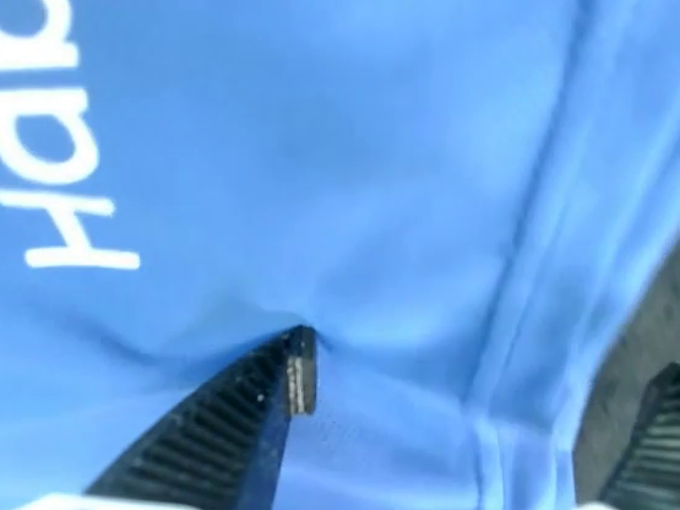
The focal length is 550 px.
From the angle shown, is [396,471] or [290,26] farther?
[396,471]

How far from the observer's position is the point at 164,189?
0.113 meters

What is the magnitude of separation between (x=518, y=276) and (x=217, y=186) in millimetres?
67

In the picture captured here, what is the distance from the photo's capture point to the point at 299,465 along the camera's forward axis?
5.68 inches

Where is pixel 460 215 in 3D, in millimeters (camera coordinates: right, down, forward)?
(25, -8, 115)

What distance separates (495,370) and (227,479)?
2.80 inches

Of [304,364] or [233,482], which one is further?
[304,364]

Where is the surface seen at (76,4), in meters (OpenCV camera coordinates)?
(-0.045, -0.043, 0.096)

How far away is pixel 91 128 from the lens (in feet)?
0.350

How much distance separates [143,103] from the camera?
10.4 cm

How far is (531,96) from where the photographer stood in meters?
0.103

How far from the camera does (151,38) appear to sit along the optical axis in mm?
98

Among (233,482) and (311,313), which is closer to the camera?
(233,482)

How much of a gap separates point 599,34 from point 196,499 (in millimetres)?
102

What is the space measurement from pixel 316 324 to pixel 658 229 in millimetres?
75

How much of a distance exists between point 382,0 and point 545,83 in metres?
0.033

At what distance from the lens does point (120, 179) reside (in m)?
0.112

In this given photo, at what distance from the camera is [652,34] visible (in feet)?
0.315

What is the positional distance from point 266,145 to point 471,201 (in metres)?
0.043

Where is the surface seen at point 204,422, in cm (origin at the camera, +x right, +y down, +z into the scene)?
(-2.4, 3.0, 9.9)

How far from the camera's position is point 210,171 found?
0.111 meters
